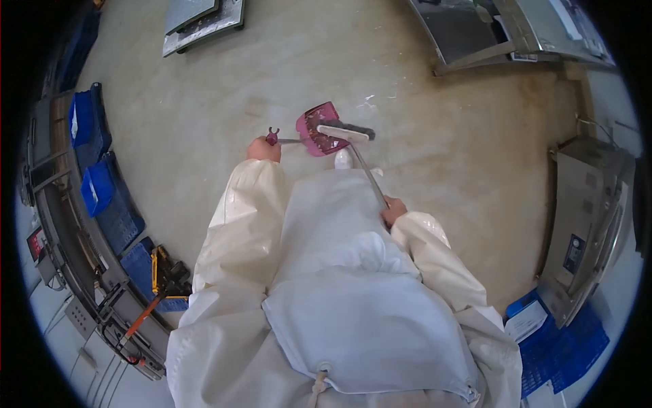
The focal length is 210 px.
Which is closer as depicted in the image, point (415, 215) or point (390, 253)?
point (390, 253)

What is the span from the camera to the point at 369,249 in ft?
1.177

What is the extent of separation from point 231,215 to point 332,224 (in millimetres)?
204

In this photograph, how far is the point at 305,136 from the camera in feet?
3.457

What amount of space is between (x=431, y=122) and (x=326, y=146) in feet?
2.109

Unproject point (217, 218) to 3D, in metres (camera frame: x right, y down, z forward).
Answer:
(-0.213, 0.023, 0.344)

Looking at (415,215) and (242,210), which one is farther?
(415,215)

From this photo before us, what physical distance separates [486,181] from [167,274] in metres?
2.831

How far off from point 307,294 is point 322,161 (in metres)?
0.922

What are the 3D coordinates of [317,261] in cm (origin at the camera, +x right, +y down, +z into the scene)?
(-2.4, 9.3, 34.4)

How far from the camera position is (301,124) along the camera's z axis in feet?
3.370

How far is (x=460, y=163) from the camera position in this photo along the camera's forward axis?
44.08 inches

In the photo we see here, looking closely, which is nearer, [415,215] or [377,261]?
[377,261]

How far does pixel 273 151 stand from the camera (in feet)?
1.449

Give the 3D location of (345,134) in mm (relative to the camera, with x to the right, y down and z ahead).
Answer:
(67, -370, 1028)

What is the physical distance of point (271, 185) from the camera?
1.227 ft

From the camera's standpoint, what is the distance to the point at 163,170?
118.7 centimetres

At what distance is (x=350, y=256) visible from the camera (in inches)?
13.72

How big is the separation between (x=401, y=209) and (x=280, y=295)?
38.7 centimetres

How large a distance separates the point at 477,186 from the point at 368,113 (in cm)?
85.6

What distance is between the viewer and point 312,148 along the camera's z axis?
3.557ft
